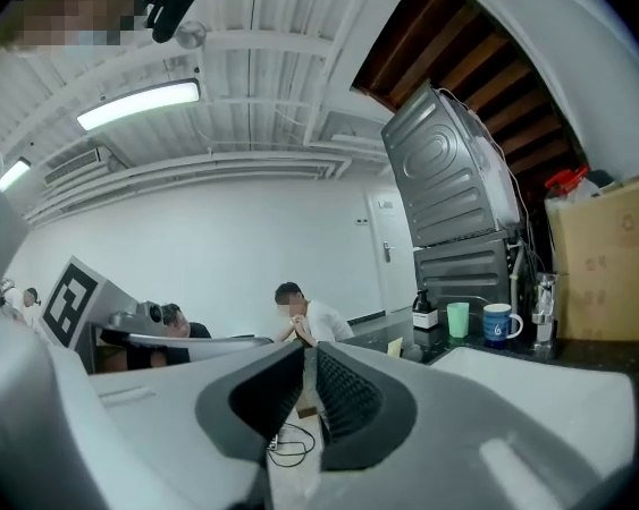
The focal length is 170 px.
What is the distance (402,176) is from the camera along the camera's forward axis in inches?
35.99

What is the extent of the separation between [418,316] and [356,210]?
218.2cm

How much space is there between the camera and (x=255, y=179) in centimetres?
215.1

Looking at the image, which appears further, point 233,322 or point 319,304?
point 233,322

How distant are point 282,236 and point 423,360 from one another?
78.51 inches

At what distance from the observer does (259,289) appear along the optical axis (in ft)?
6.395

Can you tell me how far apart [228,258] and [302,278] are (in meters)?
0.933

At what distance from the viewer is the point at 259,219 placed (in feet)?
6.848

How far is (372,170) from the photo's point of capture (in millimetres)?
2668

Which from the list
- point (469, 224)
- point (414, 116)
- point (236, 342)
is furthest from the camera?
point (414, 116)

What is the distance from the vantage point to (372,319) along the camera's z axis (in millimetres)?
2288

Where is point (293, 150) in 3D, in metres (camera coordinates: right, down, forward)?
(-0.338, -1.394, 2.060)

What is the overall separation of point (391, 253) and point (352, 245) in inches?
26.60

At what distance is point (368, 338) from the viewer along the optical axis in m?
0.543

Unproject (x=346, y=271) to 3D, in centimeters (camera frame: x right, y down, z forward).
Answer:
(36.8, 22.2, 229.7)

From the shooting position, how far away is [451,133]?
580 mm

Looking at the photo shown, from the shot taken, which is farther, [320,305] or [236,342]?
[320,305]

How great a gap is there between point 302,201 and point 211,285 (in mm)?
1587

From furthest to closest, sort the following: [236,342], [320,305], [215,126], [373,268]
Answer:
[373,268] > [215,126] > [320,305] > [236,342]

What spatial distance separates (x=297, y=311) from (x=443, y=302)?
937 mm

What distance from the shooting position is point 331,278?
2.222m

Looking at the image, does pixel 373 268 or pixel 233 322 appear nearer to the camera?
pixel 233 322

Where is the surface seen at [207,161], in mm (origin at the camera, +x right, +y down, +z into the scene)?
(-1236, -1046, 1558)
